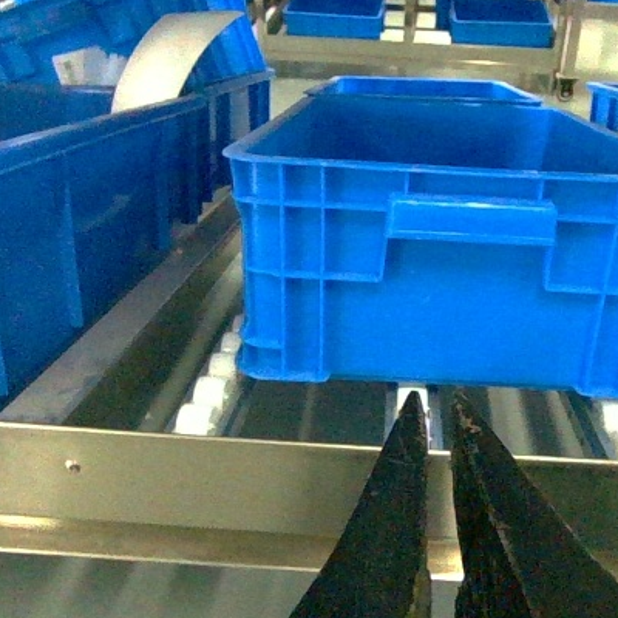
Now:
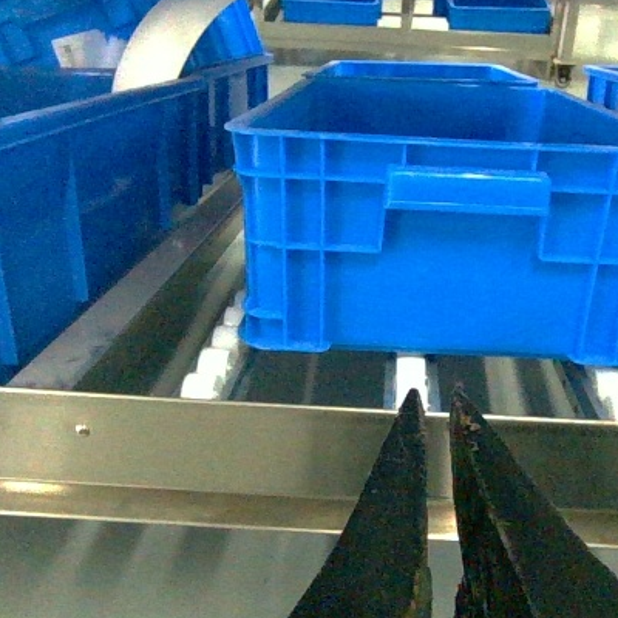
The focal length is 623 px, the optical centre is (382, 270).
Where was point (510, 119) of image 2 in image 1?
[514, 141]
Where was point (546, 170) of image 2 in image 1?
[552, 199]
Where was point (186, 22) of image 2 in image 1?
[187, 40]
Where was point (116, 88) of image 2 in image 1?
[116, 108]
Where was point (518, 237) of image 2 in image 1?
[523, 266]
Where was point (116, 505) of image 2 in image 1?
[107, 542]
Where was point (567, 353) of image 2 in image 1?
[573, 384]
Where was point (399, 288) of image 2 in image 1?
[400, 317]
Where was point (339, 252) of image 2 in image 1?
[339, 281]
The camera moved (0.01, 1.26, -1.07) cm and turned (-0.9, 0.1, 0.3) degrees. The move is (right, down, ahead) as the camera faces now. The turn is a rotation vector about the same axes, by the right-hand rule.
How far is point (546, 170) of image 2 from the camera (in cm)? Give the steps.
In image 1: (552, 199)
Lens distortion: small
Corrected for the turn = (552, 199) rotated by (0.9, -0.1, -0.3) degrees = (551, 188)
Shift in y = 188 − 170 = 18 px
Pixels from centre = 188 − 270 = -82 px
Depth = (focal length × move down − pixels from centre × move ahead) / shift = (623 × 1.26 − (-82) × (-1.07)) / 18 = (784.98 − 87.74) / 18 = 697.24 / 18 = 38.7 cm
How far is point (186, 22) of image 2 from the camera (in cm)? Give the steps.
In image 1: (187, 40)
Lens distortion: small
Corrected for the turn = (187, 40) rotated by (0.9, -0.1, -0.3) degrees = (183, 30)
Shift in y = 30 − 22 = 8 px, too small to triangulate
Estimated depth ≈ 71.7 cm
